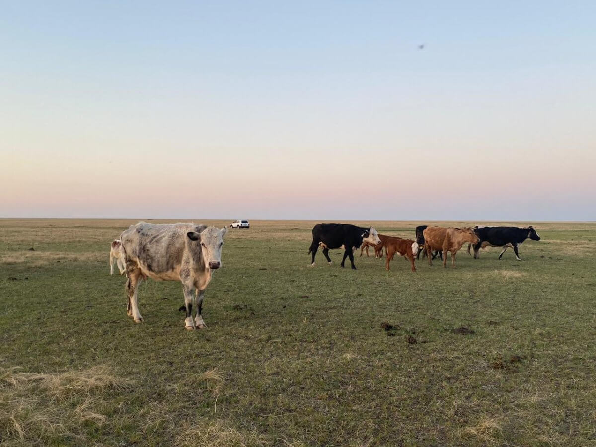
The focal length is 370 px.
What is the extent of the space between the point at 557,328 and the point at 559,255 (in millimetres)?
18943

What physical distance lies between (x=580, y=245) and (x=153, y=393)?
36057 mm

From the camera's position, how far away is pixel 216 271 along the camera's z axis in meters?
16.1

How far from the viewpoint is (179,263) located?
8.23 m

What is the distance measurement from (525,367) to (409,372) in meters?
1.91

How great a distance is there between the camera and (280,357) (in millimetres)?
6230

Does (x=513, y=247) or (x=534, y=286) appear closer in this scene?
(x=534, y=286)

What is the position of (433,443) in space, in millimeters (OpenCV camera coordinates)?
(1436, 2328, 3867)

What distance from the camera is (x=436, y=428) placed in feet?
13.6

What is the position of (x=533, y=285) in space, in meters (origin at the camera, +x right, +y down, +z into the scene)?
(8.28, 2.19, 12.85)

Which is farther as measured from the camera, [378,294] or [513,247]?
[513,247]

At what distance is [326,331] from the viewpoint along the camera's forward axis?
774cm

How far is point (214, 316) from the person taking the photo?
9000 mm

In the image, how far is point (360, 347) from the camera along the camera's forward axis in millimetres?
6742

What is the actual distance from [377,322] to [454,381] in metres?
3.10

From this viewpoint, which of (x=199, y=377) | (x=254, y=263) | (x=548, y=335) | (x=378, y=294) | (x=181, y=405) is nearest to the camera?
(x=181, y=405)

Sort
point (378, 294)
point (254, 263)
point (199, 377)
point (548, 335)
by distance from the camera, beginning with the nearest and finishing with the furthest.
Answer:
point (199, 377) → point (548, 335) → point (378, 294) → point (254, 263)

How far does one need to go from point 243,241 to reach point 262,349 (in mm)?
28426

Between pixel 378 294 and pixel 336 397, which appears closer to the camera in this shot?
pixel 336 397

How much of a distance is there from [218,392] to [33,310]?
23.5ft

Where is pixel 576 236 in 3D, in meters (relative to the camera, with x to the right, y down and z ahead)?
(32.69, 1.55, 42.97)

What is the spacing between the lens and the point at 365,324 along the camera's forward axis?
8.26 metres

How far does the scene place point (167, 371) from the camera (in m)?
5.62
